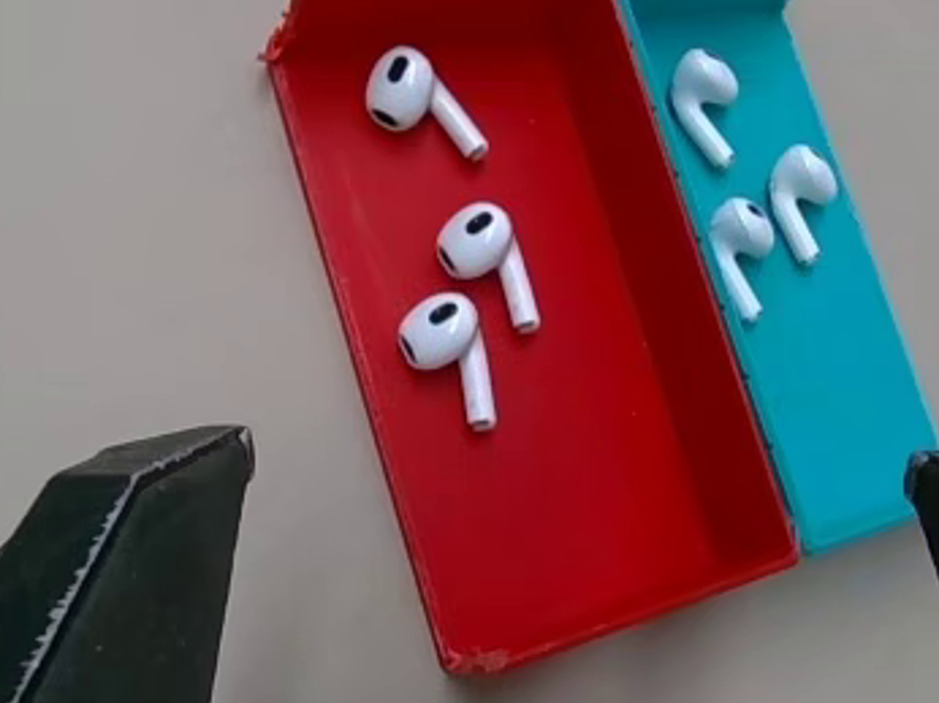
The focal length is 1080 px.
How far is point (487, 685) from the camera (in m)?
0.224
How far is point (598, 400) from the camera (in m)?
0.247
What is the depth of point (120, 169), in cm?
22.4
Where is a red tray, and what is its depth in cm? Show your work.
Position in the image: (617, 500)
Opposite edges: (347, 334), (691, 233)
Size in the image = sqrt((691 - 347)^2 + (334 - 233)^2) = 359 px
Physical size ≈ 7.8 cm
Depth = focal length * physical size / size in the image = 1080 * 7.8 / 359 = 23.5 cm
